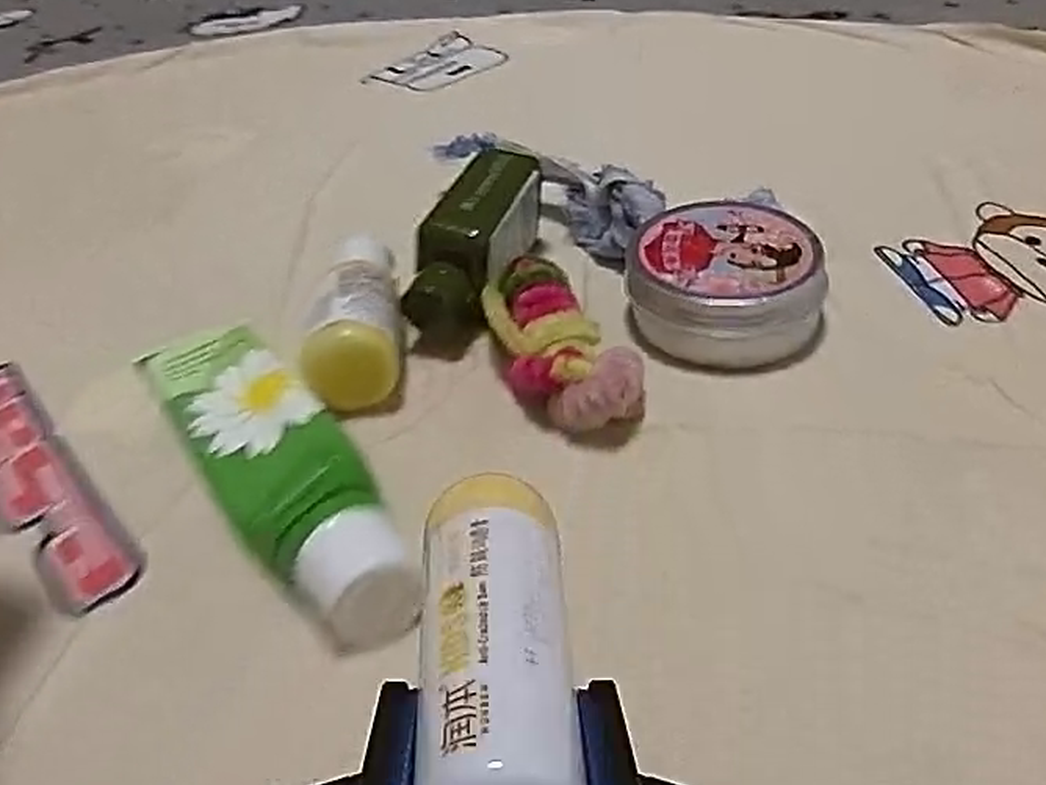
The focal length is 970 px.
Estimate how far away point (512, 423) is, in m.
0.292
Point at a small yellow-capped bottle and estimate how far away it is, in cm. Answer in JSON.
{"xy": [357, 326], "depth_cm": 29.1}
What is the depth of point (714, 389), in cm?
29.5
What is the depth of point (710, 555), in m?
0.245
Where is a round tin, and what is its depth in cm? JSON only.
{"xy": [730, 296], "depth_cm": 28.9}
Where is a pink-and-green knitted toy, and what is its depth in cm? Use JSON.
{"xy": [561, 351], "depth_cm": 28.4}
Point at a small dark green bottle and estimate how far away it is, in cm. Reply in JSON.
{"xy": [472, 232], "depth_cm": 30.8}
